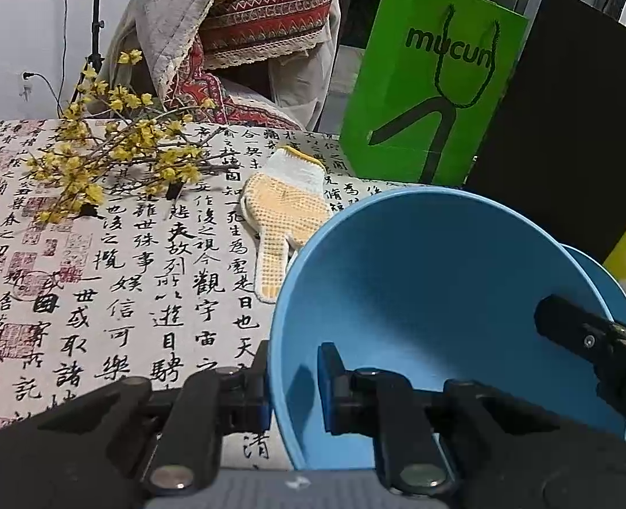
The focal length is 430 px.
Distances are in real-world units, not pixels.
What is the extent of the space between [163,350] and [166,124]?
28.5 cm

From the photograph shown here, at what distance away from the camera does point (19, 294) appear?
31.9cm

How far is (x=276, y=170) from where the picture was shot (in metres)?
0.51

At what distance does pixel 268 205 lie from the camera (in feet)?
1.50

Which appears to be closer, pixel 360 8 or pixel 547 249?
pixel 547 249

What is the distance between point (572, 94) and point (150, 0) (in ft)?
2.82

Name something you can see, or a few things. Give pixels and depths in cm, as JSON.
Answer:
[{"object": "large blue bowl", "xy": [429, 311], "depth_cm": 21.1}, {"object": "yellow-dotted work glove", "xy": [286, 208], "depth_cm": 46.4}, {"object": "yellow flower sprig", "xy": [119, 157], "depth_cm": 42.2}]

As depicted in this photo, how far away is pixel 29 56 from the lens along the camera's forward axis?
124.4 cm

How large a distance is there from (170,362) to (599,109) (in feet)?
1.94

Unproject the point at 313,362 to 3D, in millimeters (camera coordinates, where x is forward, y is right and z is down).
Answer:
(169, 0, 43)

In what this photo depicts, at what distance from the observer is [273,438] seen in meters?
0.29

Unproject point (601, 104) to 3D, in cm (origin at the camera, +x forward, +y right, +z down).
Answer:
(45.7, 39.0, -19.9)

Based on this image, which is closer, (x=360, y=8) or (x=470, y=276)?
(x=470, y=276)

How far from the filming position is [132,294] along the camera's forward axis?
355mm

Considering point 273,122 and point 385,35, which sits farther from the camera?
point 273,122

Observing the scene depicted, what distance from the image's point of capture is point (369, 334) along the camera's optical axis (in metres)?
0.20

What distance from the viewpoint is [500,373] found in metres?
0.20

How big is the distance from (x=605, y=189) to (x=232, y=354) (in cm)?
54.6
